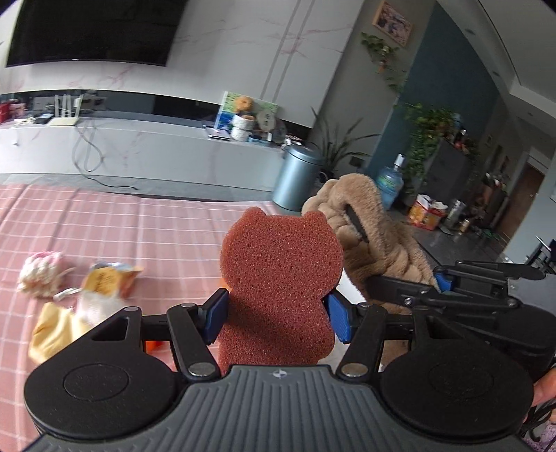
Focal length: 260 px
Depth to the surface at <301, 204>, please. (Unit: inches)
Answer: Its depth is about 67.5in.
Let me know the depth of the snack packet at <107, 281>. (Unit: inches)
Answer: Maybe 11.6in.
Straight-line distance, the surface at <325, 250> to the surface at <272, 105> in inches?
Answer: ~69.7in
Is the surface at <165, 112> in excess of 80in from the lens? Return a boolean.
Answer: False
